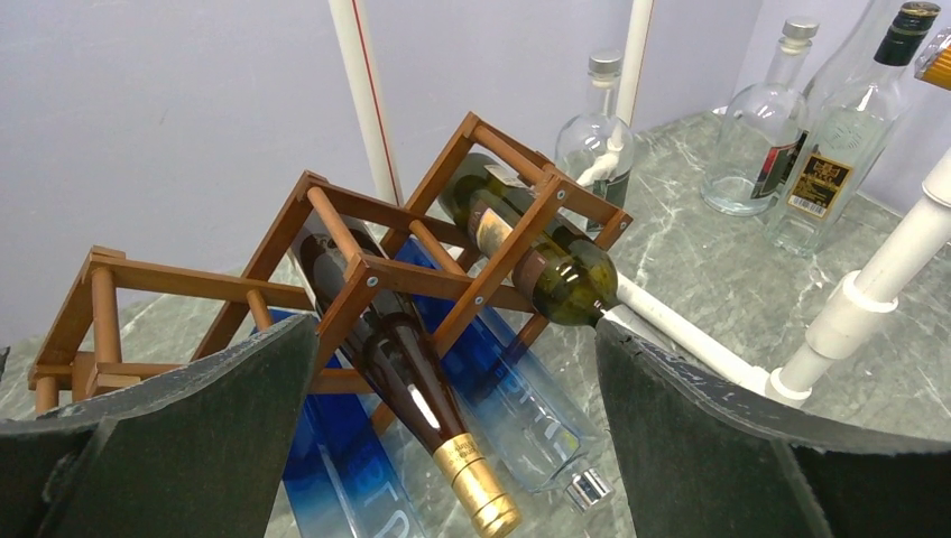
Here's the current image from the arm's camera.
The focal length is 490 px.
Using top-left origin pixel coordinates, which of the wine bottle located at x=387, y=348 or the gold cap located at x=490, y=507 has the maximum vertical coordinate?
the gold cap
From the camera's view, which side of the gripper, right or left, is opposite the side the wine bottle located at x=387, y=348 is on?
right
